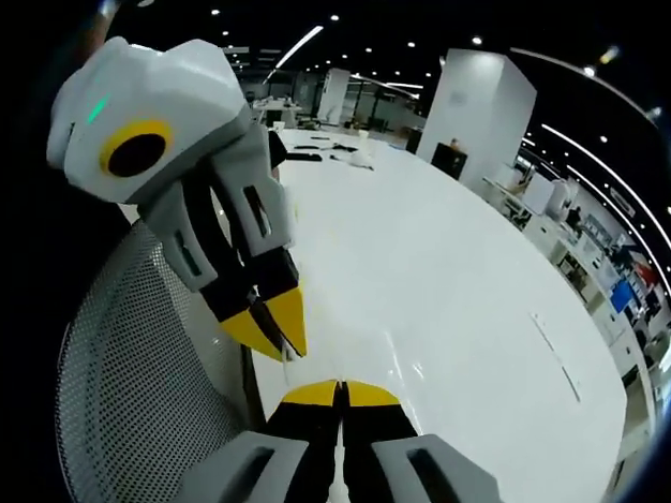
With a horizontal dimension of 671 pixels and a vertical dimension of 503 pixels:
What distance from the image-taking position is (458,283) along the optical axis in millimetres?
407

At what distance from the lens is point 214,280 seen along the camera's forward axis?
0.11 meters

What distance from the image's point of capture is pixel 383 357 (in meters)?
0.26

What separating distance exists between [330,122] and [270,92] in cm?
183.4

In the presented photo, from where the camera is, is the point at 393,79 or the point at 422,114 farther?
the point at 393,79

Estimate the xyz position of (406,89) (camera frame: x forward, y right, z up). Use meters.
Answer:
(4.457, 1.764, 4.164)

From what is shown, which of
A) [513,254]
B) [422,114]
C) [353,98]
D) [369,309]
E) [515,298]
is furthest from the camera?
[353,98]

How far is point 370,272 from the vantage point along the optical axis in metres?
0.38

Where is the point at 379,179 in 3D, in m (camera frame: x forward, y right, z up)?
(0.792, 0.162, 0.266)

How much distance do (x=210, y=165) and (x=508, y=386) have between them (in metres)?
0.44

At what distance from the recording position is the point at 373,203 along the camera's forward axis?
23.88 inches

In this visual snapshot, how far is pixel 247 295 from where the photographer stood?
117mm

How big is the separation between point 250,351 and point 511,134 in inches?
120.93

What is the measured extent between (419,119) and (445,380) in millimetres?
5664

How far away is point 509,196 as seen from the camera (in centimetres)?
176.7

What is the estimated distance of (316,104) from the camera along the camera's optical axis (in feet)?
16.49

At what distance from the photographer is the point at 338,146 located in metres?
1.05

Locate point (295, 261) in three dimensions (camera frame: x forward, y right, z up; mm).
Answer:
(363, -65, -15)

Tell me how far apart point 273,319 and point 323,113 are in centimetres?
611.6

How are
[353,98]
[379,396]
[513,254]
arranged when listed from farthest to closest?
1. [353,98]
2. [513,254]
3. [379,396]

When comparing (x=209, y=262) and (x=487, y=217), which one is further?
(x=487, y=217)

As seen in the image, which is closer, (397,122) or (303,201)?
(303,201)

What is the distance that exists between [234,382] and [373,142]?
169.7cm
